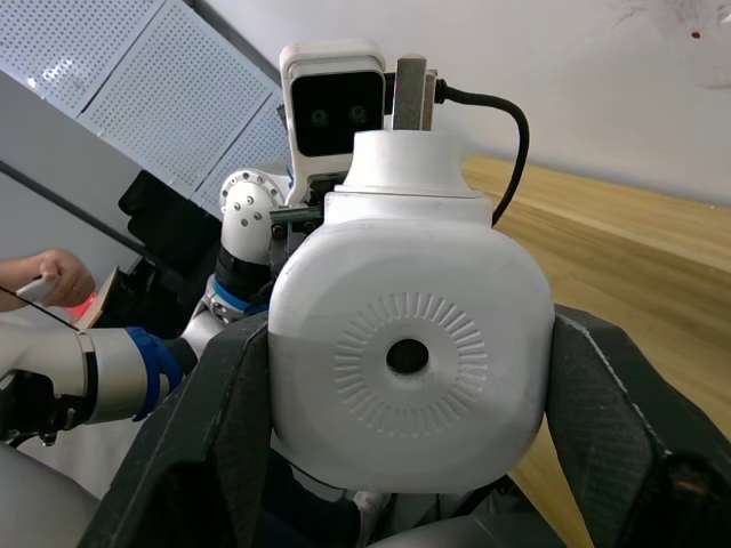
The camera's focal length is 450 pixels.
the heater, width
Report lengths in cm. about 5.7 cm
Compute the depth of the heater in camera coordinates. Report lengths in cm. about 9.1 cm
